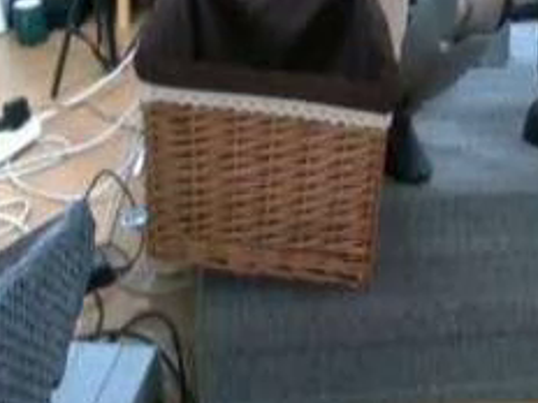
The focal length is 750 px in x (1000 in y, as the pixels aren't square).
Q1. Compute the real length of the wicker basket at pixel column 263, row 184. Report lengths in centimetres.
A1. 28.8cm

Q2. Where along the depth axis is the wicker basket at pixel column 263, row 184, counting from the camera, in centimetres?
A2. 93.8cm

